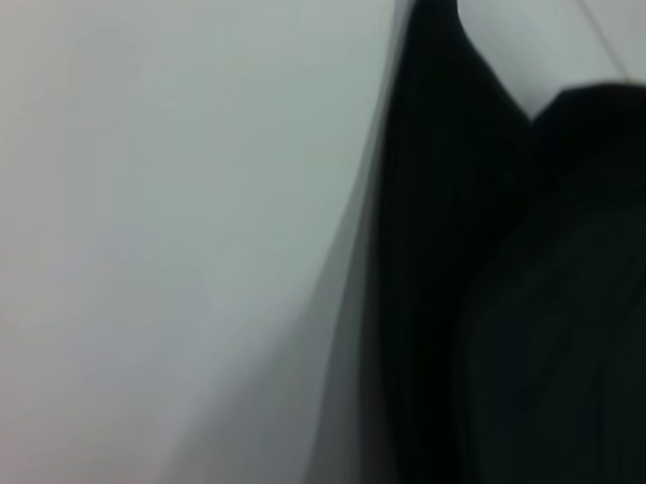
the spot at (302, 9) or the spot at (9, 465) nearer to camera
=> spot at (9, 465)
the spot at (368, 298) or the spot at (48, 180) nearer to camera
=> spot at (48, 180)
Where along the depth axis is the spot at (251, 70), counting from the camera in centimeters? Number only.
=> 22.1
